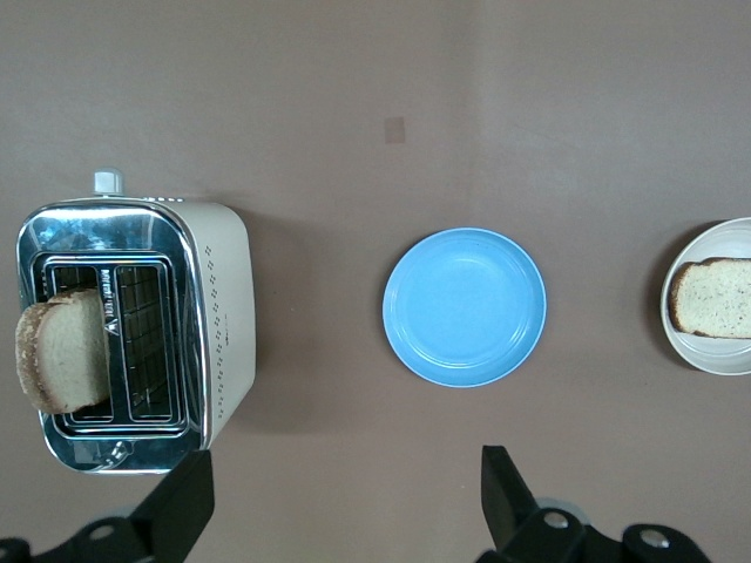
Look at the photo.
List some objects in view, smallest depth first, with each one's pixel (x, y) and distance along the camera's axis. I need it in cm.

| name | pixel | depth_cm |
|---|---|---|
| bread slice | [62, 353] | 36.6 |
| silver toaster | [171, 277] | 37.9 |
| white plate | [731, 238] | 55.3 |
| bread slice | [711, 298] | 55.7 |
| blue plate | [464, 306] | 56.5 |

